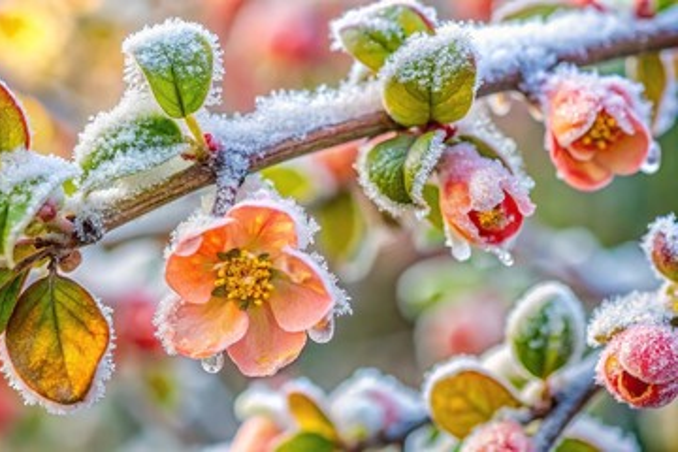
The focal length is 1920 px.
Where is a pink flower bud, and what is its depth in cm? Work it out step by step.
Pixel: (594, 129)
Endpoints: (569, 72), (613, 176)
Apparent span = sqrt((613 - 569)^2 + (176 - 72)^2) = 113 px
Actual span ≈ 2.5 cm
Distance = focal length * actual span / apparent span = 1920 * 2.5 / 113 = 42.5 cm
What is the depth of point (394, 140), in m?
0.406
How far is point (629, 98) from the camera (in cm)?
42.5
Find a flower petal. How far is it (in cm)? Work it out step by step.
Pixel: (204, 328)
Endpoints: (164, 338), (247, 319)
Apparent span = sqrt((247 - 164)^2 + (338 - 319)^2) = 85 px
Actual span ≈ 1.7 cm
Distance = focal length * actual span / apparent span = 1920 * 1.7 / 85 = 38.4 cm
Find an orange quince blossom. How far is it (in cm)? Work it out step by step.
Pixel: (245, 289)
Endpoints: (170, 351), (307, 236)
Apparent span = sqrt((307 - 170)^2 + (351 - 236)^2) = 179 px
Actual span ≈ 3.5 cm
Distance = focal length * actual span / apparent span = 1920 * 3.5 / 179 = 37.5 cm
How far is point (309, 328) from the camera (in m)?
0.375
